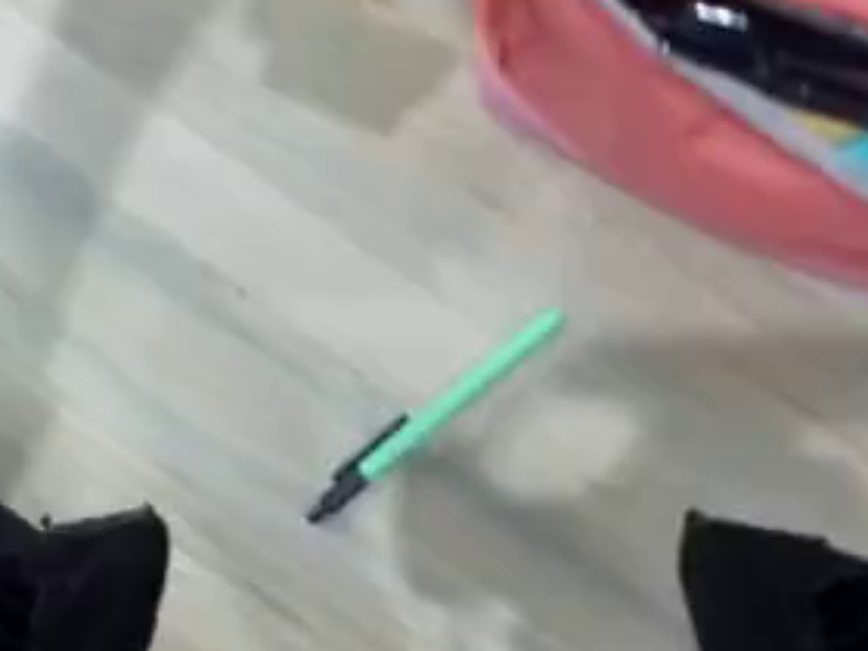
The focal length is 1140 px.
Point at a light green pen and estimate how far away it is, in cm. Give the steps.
Location: (404, 435)
Opposite edges: (307, 513), (559, 311)
Size in the image = sqrt((559 - 307)**2 + (513 - 311)**2) = 323 px
Real size ~ 14.3 cm
Depth = focal length * real size / size in the image = 1140 * 14.3 / 323 = 50.5 cm
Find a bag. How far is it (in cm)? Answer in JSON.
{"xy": [742, 137], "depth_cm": 39.8}
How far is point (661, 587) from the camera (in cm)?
49.8
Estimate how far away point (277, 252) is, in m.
0.512
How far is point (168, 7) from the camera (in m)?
0.510
